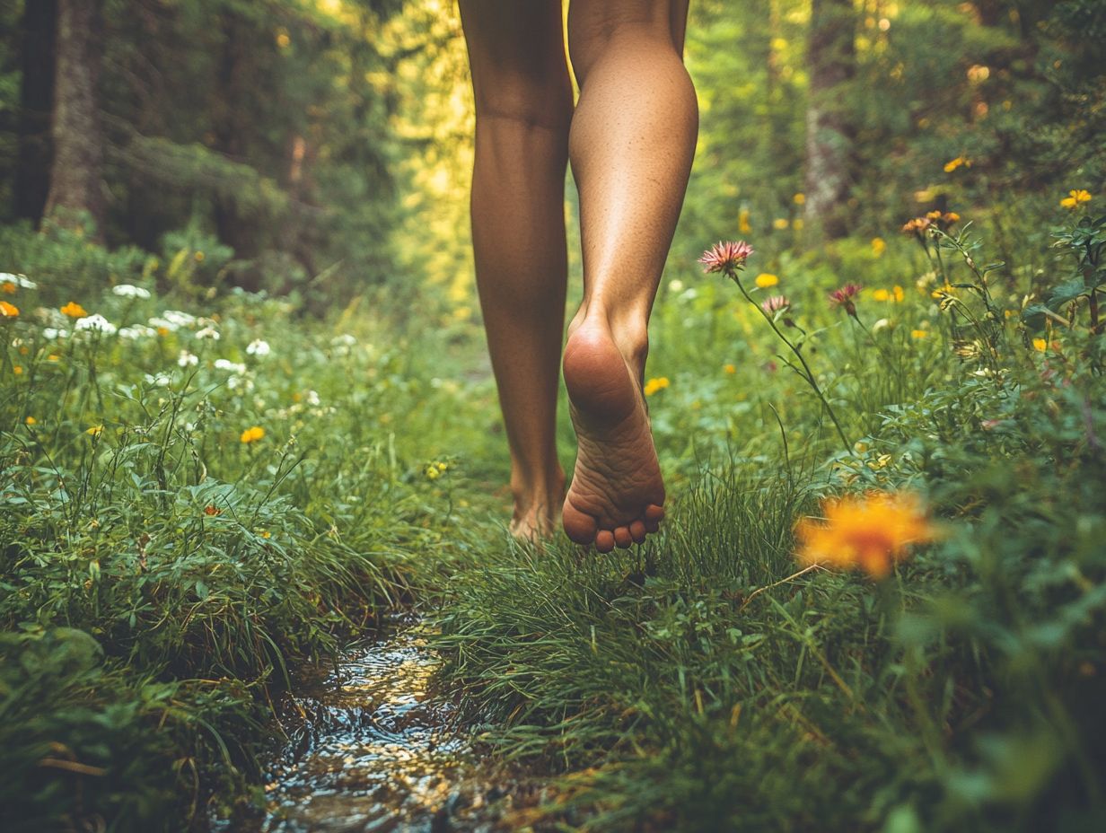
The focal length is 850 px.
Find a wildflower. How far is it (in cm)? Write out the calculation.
Location: (864, 532)
Endpoints: (802, 542), (928, 521)
Size in the image = √((928 − 802)² + (542 − 521)²) = 128 px
True size ≈ 5.5 cm
Depth = focal length × true size / size in the image = 850 × 5.5 / 128 = 36.5 cm
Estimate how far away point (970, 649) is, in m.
0.421
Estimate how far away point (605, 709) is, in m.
0.490
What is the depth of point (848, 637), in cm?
46.8
